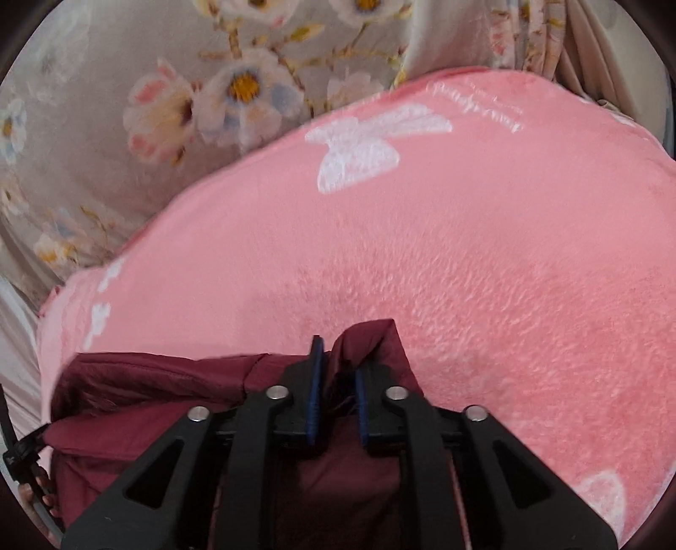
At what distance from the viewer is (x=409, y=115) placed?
37.2 cm

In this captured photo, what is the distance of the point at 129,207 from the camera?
1.481 feet

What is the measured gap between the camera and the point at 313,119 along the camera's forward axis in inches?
19.14

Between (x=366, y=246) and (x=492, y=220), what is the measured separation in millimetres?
106

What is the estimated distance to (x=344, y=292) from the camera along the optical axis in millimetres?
186

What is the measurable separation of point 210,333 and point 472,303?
0.699 feet

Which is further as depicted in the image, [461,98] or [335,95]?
[335,95]

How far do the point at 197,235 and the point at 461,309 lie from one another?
1.208 feet

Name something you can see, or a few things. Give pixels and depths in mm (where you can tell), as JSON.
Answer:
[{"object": "pink blanket", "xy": [486, 254], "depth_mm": 158}, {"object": "jacket", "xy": [160, 405]}]

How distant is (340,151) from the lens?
34.7cm

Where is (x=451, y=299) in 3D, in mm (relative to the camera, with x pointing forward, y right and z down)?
(149, 70, 15)

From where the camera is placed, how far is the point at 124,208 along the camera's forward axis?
448 mm

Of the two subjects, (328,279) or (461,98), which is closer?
(328,279)

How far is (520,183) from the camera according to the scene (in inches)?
7.45

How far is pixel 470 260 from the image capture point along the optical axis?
0.161 meters

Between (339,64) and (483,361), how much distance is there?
1.786ft

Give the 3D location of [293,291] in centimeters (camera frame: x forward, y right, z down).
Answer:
(20.7, -3.6, 1.4)

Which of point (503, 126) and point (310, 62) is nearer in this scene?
point (503, 126)
